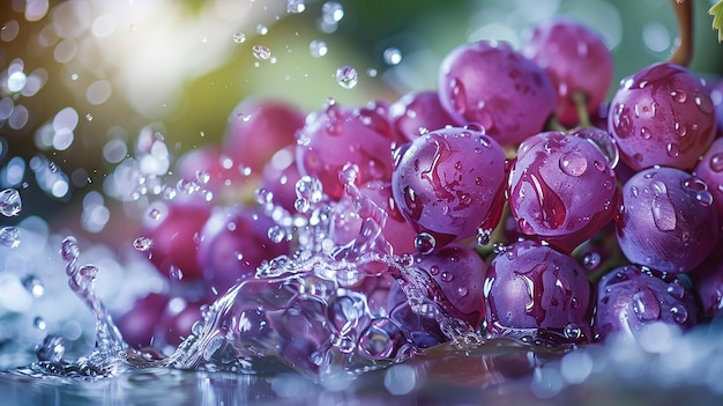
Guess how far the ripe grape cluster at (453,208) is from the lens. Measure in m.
0.208 metres
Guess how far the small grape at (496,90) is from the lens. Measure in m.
0.234 metres
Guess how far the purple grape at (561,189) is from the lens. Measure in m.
0.203 metres
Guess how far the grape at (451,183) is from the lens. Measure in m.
0.207 metres
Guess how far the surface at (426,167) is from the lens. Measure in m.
0.207 metres
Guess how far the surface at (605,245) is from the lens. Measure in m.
0.217 metres
